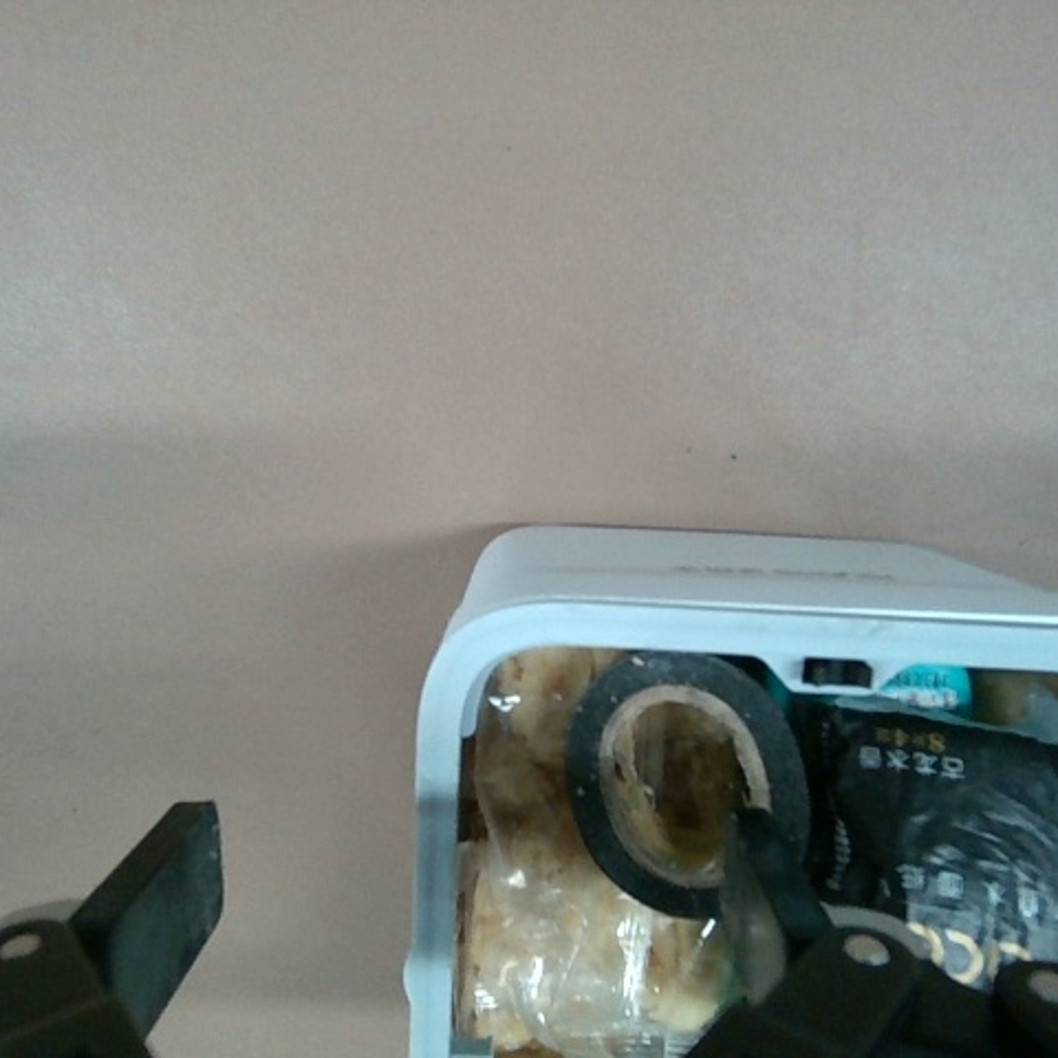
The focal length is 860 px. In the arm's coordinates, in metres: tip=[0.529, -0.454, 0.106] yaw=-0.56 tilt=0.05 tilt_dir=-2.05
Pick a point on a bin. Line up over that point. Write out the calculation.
Bin: at (444, 750)
Where the gripper would land: (471, 861)
Gap right in the picture ≈ -0.003 m
Gap up in the picture ≈ 0.026 m
Picture right, in the arm's axes = (cos(yaw), sin(yaw)) = (cos(-0.56), sin(-0.56)) = (0.847, -0.531)
Picture up, in the arm's axes = (-sin(yaw), cos(yaw)) = (0.531, 0.847)
Move = gap right × picture right + gap up × picture up = -0.003 × (0.847, -0.531) + 0.026 × (0.531, 0.847) = (0.011, 0.024) m
Target = tip + move = (0.529, -0.454) + (0.011, 0.024) = (0.540, -0.430) m
Distance to move = √(0.011² + 0.024²) = 0.026 m
Lined up to begin with (within 0.02 m)? 0.026 ≥ 0.02, so no
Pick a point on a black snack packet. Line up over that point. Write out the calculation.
Black snack packet: at (959, 849)
Where the gripper would land: (471, 861)
Gap right in the picture ≈ 0.092 m
Gap up in the picture ≈ 0.001 m
Picture right, in the arm's axes = (cos(yaw), sin(yaw)) = (cos(-0.56), sin(-0.56)) = (0.847, -0.531)
Picture up, in the arm's axes = (-sin(yaw), cos(yaw)) = (0.531, 0.847)
Move = gap right × picture right + gap up × picture up = 0.092 × (0.847, -0.531) + 0.001 × (0.531, 0.847) = (0.078, -0.048) m
Target = tip + move = (0.529, -0.454) + (0.078, -0.048) = (0.607, -0.502) m
Distance to move = √(0.078² + (-0.048)²) = 0.092 m
Lined up to begin with (within 0.02 m)? 0.092 ≥ 0.02, so no
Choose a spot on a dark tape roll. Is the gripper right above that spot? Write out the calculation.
Dark tape roll: at (605, 814)
Where the gripper would land: (471, 861)
Gap right in the picture ≈ 0.027 m
Gap up in the picture ≈ 0.004 m
Picture right, in the arm's axes = (cos(yaw), sin(yaw)) = (cos(-0.56), sin(-0.56)) = (0.847, -0.531)
Picture up, in the arm's axes = (-sin(yaw), cos(yaw)) = (0.531, 0.847)
Move = gap right × picture right + gap up × picture up = 0.027 × (0.847, -0.531) + 0.004 × (0.531, 0.847) = (0.025, -0.011) m
Target = tip + move = (0.529, -0.454) + (0.025, -0.011) = (0.554, -0.465) m
Distance to move = √(0.025² + (-0.011)²) = 0.027 m
Lined up (within 0.02 m)? 0.027 ≥ 0.02, so no
